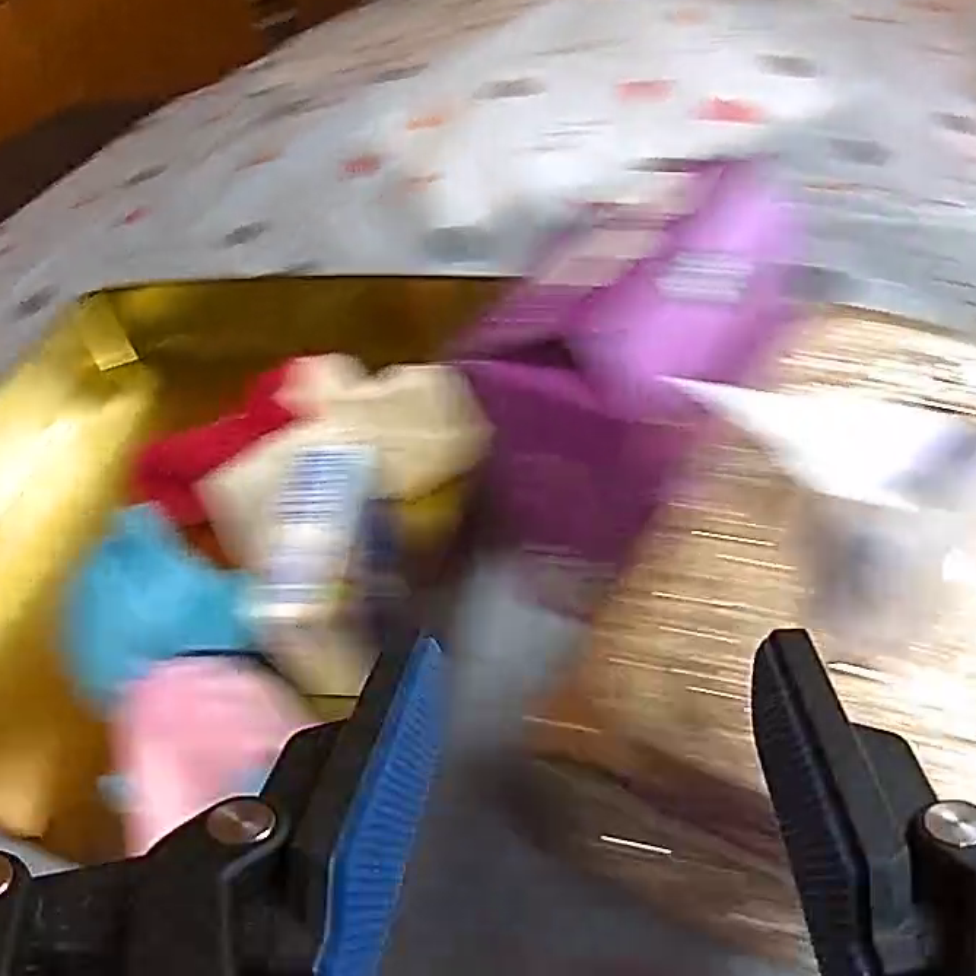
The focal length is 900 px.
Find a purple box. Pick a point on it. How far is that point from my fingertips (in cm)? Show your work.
Where the fingertips would meet: pixel (602, 656), depth ≈ 12.9 cm
Purple box: pixel (668, 291), depth ≈ 23.2 cm
Ahead = object depth - fingertip depth = 23.2 - 12.9 = 10.3 cm
Right of the fingertips ≈ 1.8 cm
Down from the fingertips ≈ -6.7 cm
Straight-line distance = sqrt(ahead^2 + right^2 + down^2) = sqrt(10.3^2 + 1.8^2 + (-6.7)^2) = 12.4 cm
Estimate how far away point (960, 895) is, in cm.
6.8
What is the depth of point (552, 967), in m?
0.23
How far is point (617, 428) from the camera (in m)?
0.23
